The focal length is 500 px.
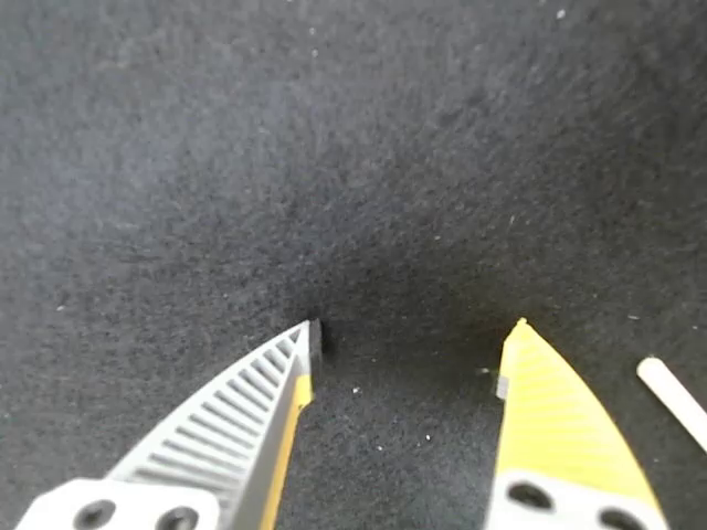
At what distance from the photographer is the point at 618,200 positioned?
0.080 metres

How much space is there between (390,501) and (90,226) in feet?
0.281

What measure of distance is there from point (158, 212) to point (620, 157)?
74 mm

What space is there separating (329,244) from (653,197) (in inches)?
2.06

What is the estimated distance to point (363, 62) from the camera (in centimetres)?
7.1

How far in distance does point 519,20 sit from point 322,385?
72 millimetres

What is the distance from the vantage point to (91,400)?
10.3 centimetres

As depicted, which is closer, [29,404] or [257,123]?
[257,123]

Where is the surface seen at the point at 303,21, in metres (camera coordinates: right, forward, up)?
(-0.007, 0.069, 0.034)

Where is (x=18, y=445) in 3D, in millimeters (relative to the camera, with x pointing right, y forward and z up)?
(-74, 110, -40)

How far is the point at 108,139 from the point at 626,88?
0.078 metres

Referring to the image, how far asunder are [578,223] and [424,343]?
0.112 ft

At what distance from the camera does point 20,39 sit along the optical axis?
0.238ft

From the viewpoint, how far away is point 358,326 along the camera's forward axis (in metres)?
0.093

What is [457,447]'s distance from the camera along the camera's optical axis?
107mm

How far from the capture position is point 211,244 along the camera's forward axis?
3.38 inches

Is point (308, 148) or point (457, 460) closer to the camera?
point (308, 148)

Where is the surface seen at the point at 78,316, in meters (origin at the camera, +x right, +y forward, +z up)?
(-0.051, 0.094, -0.009)

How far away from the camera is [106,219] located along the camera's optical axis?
85 millimetres

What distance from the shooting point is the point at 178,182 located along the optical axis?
81mm

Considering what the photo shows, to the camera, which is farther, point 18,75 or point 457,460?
point 457,460
